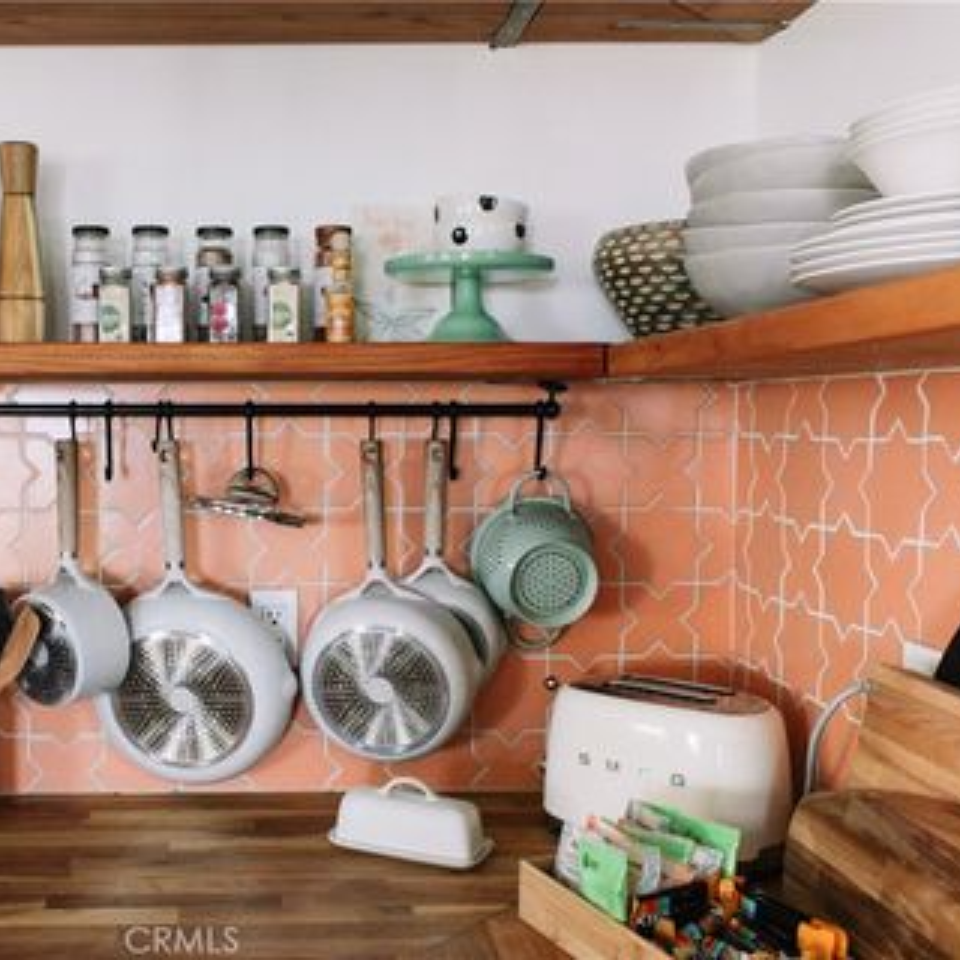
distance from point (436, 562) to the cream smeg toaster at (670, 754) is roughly 0.47 meters
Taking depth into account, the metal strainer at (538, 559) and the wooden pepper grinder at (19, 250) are 0.80 meters apart.
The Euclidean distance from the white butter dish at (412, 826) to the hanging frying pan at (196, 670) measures 0.37 meters.
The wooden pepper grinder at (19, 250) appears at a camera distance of 2.57 meters.
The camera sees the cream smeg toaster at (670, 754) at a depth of 2.32 meters.
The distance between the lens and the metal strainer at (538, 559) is 2.55 meters.
